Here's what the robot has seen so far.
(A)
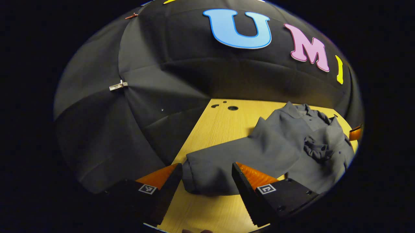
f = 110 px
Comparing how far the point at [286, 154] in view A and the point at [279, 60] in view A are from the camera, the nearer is the point at [286, 154] in view A.
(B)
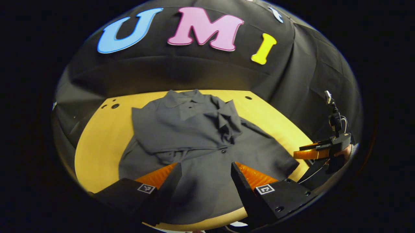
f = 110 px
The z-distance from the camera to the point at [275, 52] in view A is 322 mm.
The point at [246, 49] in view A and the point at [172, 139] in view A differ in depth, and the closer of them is the point at [246, 49] in view A.
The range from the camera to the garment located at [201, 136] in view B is 290 mm.
